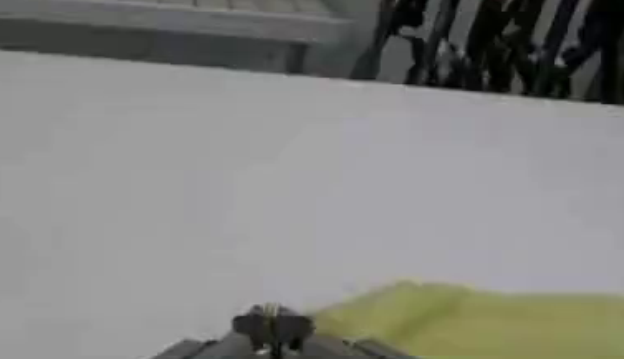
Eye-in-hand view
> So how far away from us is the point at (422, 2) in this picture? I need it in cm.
114.0 centimeters, roughly.
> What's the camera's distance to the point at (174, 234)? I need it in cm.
Around 27.6 centimeters.
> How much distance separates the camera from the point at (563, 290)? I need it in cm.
That's 30.0 centimeters.
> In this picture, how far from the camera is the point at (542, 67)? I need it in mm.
Somewhere near 1159 millimeters.
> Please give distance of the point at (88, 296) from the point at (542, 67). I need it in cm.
Close to 111.5 centimeters.
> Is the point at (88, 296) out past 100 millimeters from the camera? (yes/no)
Yes
